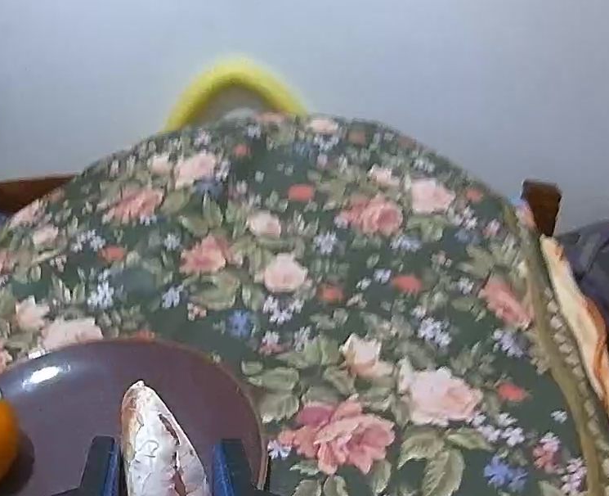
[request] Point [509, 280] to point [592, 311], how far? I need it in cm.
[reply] Going straight from point [509, 280] to point [592, 311] covers 16.4 cm.
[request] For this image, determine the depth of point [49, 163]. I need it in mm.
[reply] The z-distance from the camera to point [49, 163] is 1522 mm.
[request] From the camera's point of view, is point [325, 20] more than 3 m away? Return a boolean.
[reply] False
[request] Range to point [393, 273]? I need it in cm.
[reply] The z-distance from the camera to point [393, 273] is 41.2 cm.
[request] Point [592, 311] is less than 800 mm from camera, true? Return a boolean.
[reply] True
